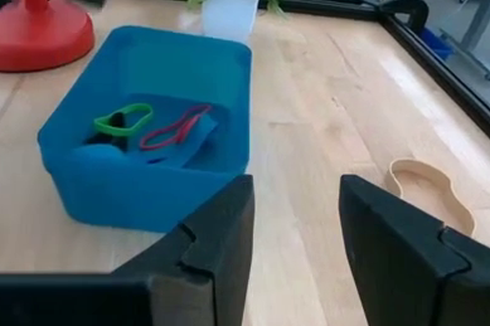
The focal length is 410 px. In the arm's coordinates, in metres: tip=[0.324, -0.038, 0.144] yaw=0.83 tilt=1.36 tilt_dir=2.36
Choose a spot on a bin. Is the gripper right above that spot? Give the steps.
Bin: at (146, 131)
Going straight down, the gripper lands: below the image
Error right in the image: about -0.085 m
Error up in the image: about 0.212 m
Image right, in the arm's axes = (cos(yaw), sin(yaw)) = (cos(0.83), sin(0.83)) = (0.675, 0.738)
Image up, in the arm's axes = (-sin(yaw), cos(yaw)) = (-0.738, 0.675)
Move = error right * image right + error up * image up = -0.085 * (0.675, 0.738) + 0.212 * (-0.738, 0.675) = (-0.214, 0.080) m
Goal = tip + move = (0.324, -0.038) + (-0.214, 0.080) = (0.110, 0.042) m
Length of the move = sqrt((-0.214)^2 + 0.080^2) = 0.228 m
Lined up (within 0.02 m)? 0.228 >= 0.02, so no
